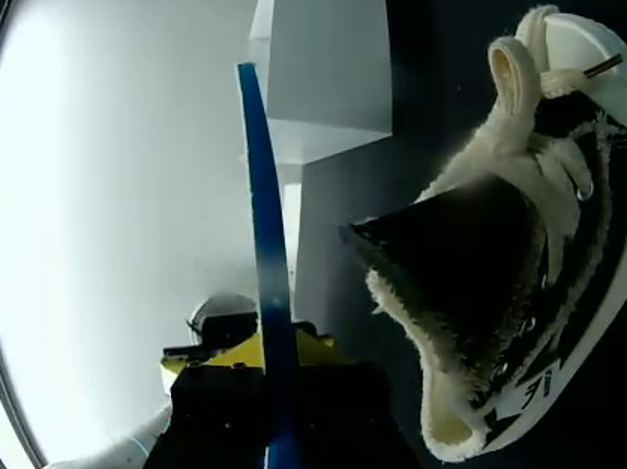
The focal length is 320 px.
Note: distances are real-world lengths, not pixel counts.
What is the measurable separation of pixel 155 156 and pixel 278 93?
129.5 cm

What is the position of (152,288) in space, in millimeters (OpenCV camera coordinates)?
(-819, 285, 1459)

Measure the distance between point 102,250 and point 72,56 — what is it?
1.064m

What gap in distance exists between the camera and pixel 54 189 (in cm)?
119.9

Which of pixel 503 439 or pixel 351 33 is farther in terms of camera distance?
pixel 351 33

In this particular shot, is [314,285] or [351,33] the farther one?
[314,285]

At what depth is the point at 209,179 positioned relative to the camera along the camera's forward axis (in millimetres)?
1440

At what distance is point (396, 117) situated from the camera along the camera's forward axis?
31.8 centimetres

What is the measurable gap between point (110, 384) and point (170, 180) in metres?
1.270

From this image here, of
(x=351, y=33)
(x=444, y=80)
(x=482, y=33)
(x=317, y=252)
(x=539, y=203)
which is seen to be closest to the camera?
(x=539, y=203)

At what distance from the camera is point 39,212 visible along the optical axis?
3.893 feet

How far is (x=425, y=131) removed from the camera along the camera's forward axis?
27.3cm

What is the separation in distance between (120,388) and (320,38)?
6.548ft

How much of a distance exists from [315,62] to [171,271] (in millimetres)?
1430

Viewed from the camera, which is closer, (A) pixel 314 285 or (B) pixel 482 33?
(B) pixel 482 33

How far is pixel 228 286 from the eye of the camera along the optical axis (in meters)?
1.578

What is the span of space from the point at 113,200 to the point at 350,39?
56.62 inches

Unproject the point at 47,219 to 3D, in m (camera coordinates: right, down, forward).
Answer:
(-1.366, -0.062, 1.208)

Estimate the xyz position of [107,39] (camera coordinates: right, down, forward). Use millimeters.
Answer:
(-1027, -992, 1125)

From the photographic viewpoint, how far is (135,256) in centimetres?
140.4

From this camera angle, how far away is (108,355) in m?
1.428

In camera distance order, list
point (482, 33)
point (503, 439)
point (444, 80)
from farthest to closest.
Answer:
point (444, 80)
point (482, 33)
point (503, 439)

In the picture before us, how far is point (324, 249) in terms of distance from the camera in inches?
21.66
